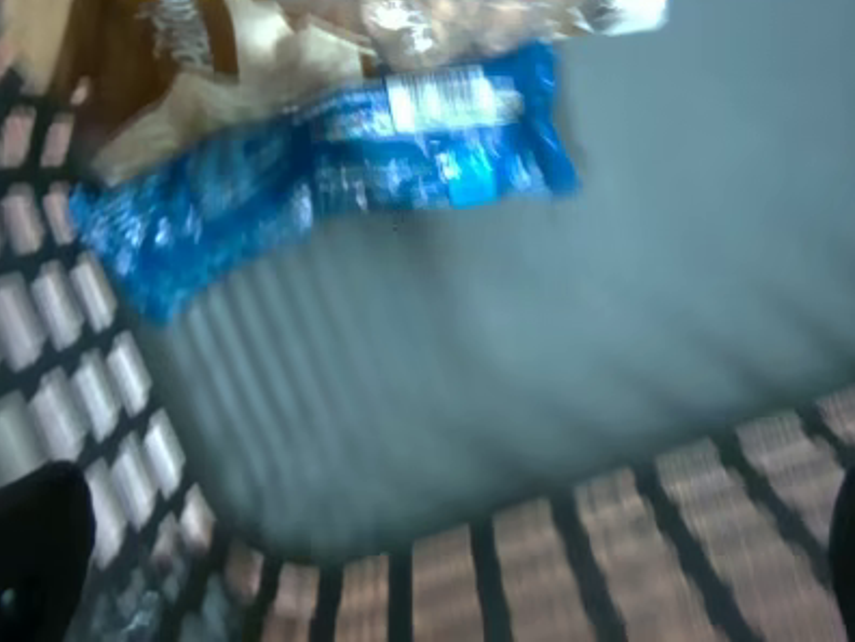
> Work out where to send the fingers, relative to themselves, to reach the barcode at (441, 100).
Left 0.3cm / up 0.7cm / forward 19.6cm.
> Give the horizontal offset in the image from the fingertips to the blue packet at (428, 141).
Left 0.8cm.
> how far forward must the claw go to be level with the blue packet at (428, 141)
19.4cm.
